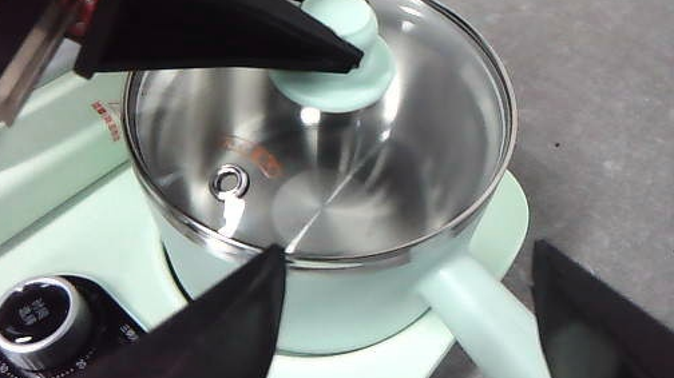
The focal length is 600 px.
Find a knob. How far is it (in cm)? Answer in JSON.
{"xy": [42, 319], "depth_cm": 24.2}
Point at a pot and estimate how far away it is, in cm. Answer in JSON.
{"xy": [280, 183], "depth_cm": 27.2}
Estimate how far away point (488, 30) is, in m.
0.515
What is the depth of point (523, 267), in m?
0.373
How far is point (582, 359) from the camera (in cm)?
9.4
